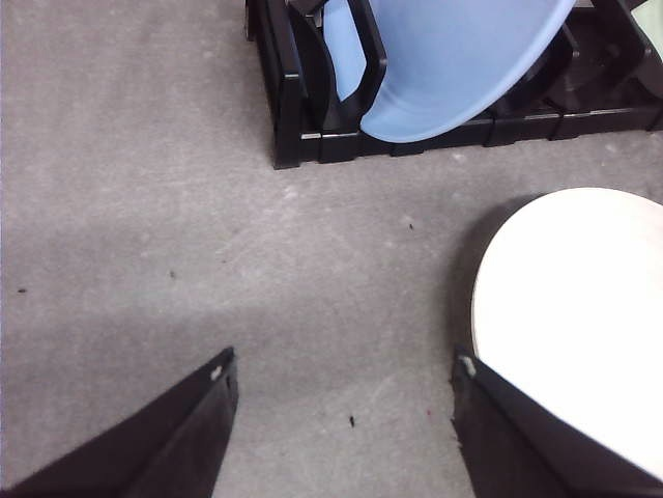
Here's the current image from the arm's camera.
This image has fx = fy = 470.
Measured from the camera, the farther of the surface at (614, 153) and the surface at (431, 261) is the surface at (614, 153).
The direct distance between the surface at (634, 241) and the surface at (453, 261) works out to 13.1 cm.
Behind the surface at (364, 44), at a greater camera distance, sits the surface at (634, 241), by 5.6 cm.
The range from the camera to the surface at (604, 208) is 31.8 cm.
